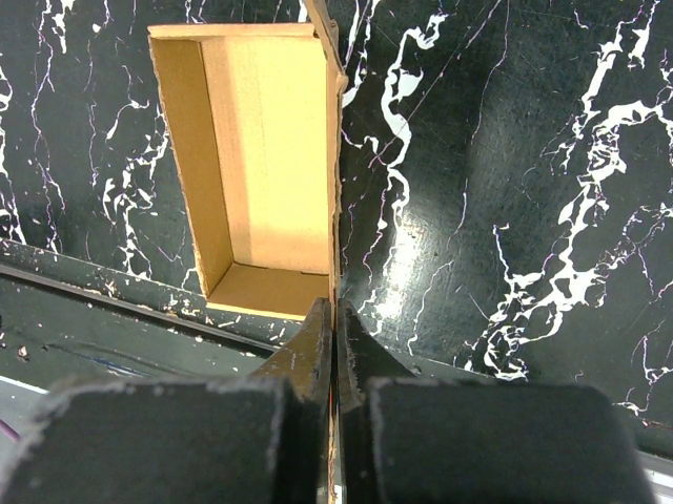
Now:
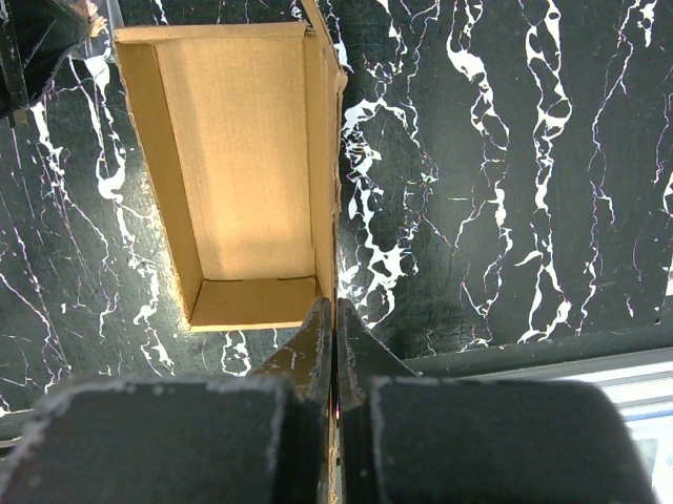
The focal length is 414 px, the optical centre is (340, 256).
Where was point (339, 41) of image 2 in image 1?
[646, 27]
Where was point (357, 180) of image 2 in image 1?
[586, 185]
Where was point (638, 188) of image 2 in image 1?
out of view
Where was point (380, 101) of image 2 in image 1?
[656, 108]
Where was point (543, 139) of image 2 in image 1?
out of view
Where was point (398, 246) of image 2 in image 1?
[594, 270]
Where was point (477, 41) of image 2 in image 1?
out of view
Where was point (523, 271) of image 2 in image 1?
out of view
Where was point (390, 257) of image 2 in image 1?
[579, 279]
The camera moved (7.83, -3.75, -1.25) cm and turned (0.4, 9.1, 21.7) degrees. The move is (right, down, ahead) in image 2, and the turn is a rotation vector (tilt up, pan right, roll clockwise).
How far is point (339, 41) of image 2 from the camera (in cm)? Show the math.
Same point in image 1: (646, 27)
Lens distortion: small
Corrected for the turn = (646, 27) rotated by (-0.4, -9.1, -21.7) degrees = (462, -29)
Parallax in x = 462 − 339 = 123 px
Pixels from centre = 462 − 340 = 122 px
Depth = (focal length × move right − pixels from centre × move ahead) ÷ parallax = (414 × 7.83 − 122 × (-1.25)) ÷ 123 = (3241.62 − (-152.5)) ÷ 123 = 3394.12 ÷ 123 = 27.6 cm
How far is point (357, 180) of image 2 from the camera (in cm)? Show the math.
Same point in image 1: (586, 185)
Lens distortion: small
Corrected for the turn = (586, 185) rotated by (-0.4, -9.1, -21.7) degrees = (466, 125)
Parallax in x = 466 − 357 = 109 px
Pixels from centre = 466 − 340 = 126 px
Depth = (focal length × move right − pixels from centre × move ahead) ÷ parallax = (414 × 7.83 − 126 × (-1.25)) ÷ 109 = (3241.62 − (-157.5)) ÷ 109 = 3399.12 ÷ 109 = 31.2 cm
